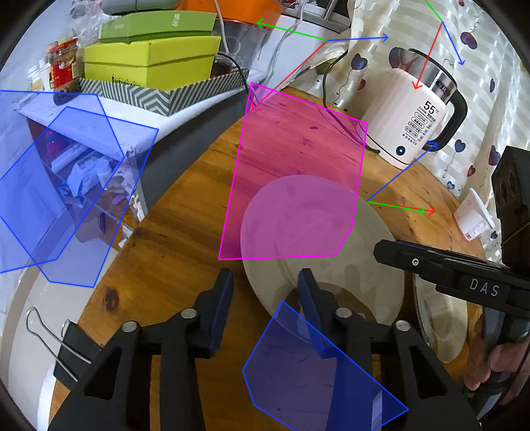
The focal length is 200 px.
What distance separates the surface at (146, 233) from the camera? About 13.0 centimeters.
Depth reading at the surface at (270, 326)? About 11.9 centimeters.
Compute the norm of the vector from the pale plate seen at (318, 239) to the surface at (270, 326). About 7.8 centimeters.
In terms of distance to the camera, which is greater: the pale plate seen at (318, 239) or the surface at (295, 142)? The surface at (295, 142).
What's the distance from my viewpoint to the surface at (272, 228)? About 14.7 centimeters.
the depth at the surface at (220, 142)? About 20.9 centimeters.
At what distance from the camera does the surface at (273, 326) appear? About 12.0 centimeters.
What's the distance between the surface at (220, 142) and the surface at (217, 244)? About 12.4 centimeters.
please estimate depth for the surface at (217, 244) About 14.2 centimeters.
